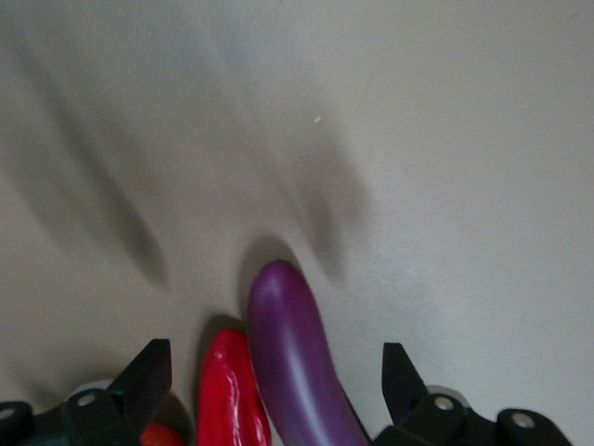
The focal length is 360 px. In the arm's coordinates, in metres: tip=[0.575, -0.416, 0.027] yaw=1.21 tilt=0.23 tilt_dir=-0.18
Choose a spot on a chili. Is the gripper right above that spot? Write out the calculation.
Chili: pixel (231, 390)
Spot straight below the gripper: (277, 363)
Error right in the image ≈ -0.023 m
Error up in the image ≈ -0.018 m
Image right, in the arm's axes = (cos(yaw), sin(yaw)) = (cos(1.21), sin(1.21)) = (0.353, 0.936)
Image up, in the arm's axes = (-sin(yaw), cos(yaw)) = (-0.936, 0.353)
Move = error right × image right + error up × image up = -0.023 × (0.353, 0.936) + (-0.018) × (-0.936, 0.353) = (0.009, -0.028) m
Goal = tip + move = (0.575, -0.416) + (0.009, -0.028) = (0.584, -0.444) m
Distance to move = √(0.009² + (-0.028)²) = 0.029 m
Lined up (within 0.02 m)? 0.029 ≥ 0.02, so no
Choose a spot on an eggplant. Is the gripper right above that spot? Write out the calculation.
Eggplant: pixel (295, 362)
Spot straight below the gripper: (277, 363)
Error right in the image ≈ 0.007 m
Error up in the image ≈ 0.003 m
Image right, in the arm's axes = (cos(yaw), sin(yaw)) = (cos(1.21), sin(1.21)) = (0.353, 0.936)
Image up, in the arm's axes = (-sin(yaw), cos(yaw)) = (-0.936, 0.353)
Move = error right × image right + error up × image up = 0.007 × (0.353, 0.936) + 0.003 × (-0.936, 0.353) = (0.000, 0.008) m
Goal = tip + move = (0.575, -0.416) + (0.000, 0.008) = (0.575, -0.408) m
Distance to move = √(0.000² + 0.008²) = 0.008 m
Lined up (within 0.02 m)? 0.008 < 0.02, so yes
